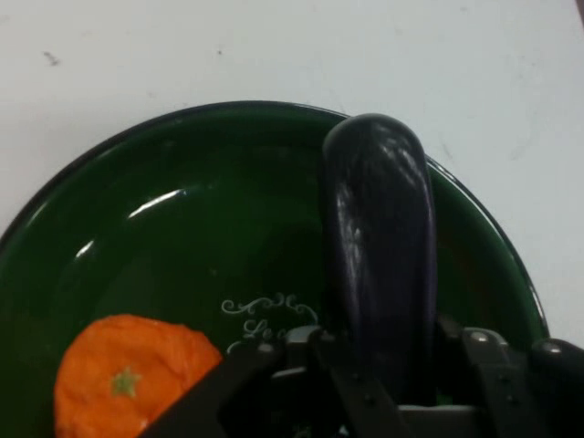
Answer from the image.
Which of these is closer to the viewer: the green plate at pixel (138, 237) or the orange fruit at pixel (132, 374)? orange fruit
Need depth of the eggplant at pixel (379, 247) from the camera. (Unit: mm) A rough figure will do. 156
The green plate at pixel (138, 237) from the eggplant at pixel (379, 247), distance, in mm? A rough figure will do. 127
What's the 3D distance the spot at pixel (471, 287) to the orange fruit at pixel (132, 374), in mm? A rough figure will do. 142
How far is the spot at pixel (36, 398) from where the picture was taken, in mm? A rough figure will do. 215
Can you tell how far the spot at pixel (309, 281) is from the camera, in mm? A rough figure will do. 247
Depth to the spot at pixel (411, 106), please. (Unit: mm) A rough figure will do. 286
